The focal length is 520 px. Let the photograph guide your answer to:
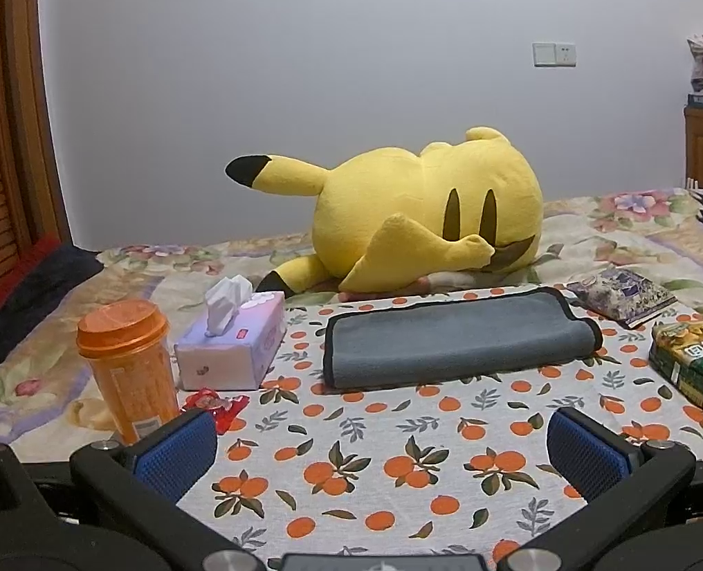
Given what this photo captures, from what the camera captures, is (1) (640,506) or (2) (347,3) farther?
(2) (347,3)

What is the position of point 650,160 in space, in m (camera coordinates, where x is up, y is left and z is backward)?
(0.520, -1.218, -1.817)

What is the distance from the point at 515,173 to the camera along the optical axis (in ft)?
2.60

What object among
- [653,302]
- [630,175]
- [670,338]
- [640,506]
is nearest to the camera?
[640,506]

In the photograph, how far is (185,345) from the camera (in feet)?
1.75

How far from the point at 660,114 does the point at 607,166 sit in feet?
1.11

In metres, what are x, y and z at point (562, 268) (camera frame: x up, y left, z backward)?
(0.030, -0.360, -0.832)

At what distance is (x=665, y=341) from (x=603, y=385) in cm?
8.0

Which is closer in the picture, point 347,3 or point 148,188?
point 347,3

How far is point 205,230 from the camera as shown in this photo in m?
1.95

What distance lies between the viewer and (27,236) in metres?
0.91

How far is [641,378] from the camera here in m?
0.46

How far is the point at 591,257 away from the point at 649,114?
4.359 ft

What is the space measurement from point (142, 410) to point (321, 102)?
1.58 metres

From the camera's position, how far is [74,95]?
176.1 centimetres

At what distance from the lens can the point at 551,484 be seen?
1.143 feet

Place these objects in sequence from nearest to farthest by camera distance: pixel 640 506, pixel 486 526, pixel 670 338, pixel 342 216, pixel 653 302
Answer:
pixel 640 506, pixel 486 526, pixel 670 338, pixel 653 302, pixel 342 216

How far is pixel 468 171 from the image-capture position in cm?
80.9

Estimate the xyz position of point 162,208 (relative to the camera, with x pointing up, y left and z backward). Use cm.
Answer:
(30.2, 74.9, -192.3)

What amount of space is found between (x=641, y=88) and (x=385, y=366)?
1.86 metres

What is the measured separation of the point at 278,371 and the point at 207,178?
1474 mm

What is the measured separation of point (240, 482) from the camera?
397 millimetres

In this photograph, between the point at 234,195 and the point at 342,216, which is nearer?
the point at 342,216
